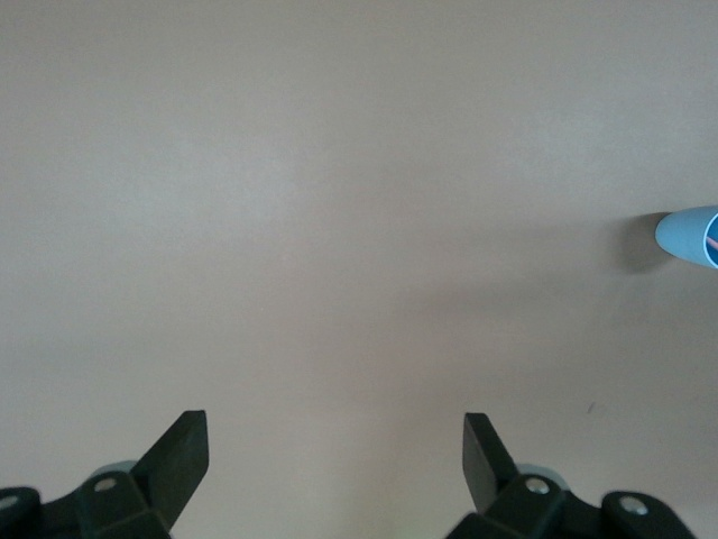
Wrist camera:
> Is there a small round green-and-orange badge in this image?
No.
> What is the distance between the camera and the point at (283, 145)?
0.576 metres.
> Locate the cup with one point.
(687, 236)
